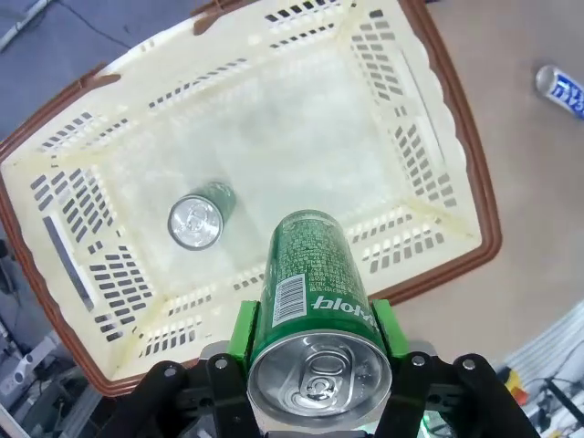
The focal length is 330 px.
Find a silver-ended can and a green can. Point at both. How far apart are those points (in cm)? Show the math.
Silver-ended can: at (197, 218), depth ≈ 28.9 cm
Green can: at (321, 371), depth ≈ 10.6 cm
Difference across the image ≈ 11.0 cm
Depth difference = 28.9 - 10.6 = 18.3 cm
Distance = sqrt(difference across the image^2 + depth difference^2) = sqrt(11.0^2 + 18.3^2) = 21.4 cm
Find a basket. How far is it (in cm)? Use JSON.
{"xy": [325, 105], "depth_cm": 39.3}
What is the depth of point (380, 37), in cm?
25.9
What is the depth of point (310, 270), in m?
0.135
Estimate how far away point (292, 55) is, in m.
0.375
